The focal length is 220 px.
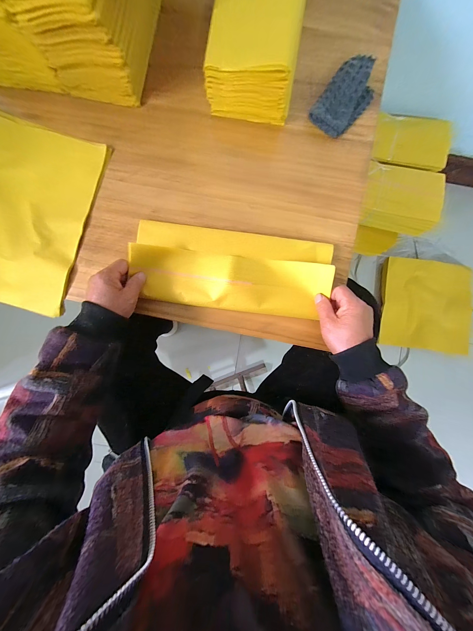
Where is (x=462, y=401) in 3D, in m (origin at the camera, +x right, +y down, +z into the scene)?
(1.214, 0.461, 1.193)

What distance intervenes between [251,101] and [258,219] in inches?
6.76

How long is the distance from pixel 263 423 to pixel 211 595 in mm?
172

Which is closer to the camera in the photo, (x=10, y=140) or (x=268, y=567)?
(x=268, y=567)

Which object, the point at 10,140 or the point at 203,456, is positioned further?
the point at 10,140

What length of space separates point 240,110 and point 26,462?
550 mm

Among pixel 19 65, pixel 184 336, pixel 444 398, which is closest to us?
pixel 19 65

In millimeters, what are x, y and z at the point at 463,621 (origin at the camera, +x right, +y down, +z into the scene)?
(133, 179, 130)

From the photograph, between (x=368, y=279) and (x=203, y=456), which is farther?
(x=368, y=279)

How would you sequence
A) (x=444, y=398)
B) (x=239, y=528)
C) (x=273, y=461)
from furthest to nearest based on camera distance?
(x=444, y=398) → (x=273, y=461) → (x=239, y=528)

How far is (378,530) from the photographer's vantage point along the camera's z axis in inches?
5.97

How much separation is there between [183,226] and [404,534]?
16.84 inches

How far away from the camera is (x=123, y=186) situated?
38.0cm

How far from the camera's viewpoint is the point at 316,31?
1.212 ft

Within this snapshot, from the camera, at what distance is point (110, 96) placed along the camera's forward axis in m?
0.37

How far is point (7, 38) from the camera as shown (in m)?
0.31

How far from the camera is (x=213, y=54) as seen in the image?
311mm

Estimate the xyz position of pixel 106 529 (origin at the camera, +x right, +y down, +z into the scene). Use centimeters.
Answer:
(-9.4, 15.4, 16.0)

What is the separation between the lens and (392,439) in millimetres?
262

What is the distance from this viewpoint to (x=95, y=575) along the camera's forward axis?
13.4 cm

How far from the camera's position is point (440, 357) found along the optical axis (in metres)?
0.81

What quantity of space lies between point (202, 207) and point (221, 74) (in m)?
0.17

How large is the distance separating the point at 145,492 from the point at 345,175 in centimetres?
50.1
